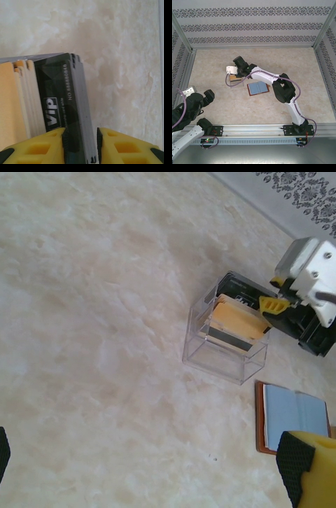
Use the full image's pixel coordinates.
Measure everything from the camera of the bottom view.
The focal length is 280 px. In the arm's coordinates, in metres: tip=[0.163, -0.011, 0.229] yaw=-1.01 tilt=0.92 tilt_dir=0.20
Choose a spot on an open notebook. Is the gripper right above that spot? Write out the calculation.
Open notebook: at (296, 413)
Spot straight below the gripper: (49, 448)
Offset right in the picture ≈ 0.361 m
Offset up in the picture ≈ 0.057 m
Picture right, in the arm's axes = (cos(yaw), sin(yaw)) = (cos(-1.01), sin(-1.01)) = (0.532, -0.847)
Picture up, in the arm's axes = (-sin(yaw), cos(yaw)) = (0.847, 0.532)
Move = offset right × picture right + offset up × picture up = 0.361 × (0.532, -0.847) + 0.057 × (0.847, 0.532) = (0.240, -0.275) m
Target = tip + move = (0.163, -0.011) + (0.240, -0.275) = (0.403, -0.286) m
Distance to move = √(0.240² + (-0.275)²) = 0.365 m
Lined up (within 0.02 m)? 0.365 ≥ 0.02, so no
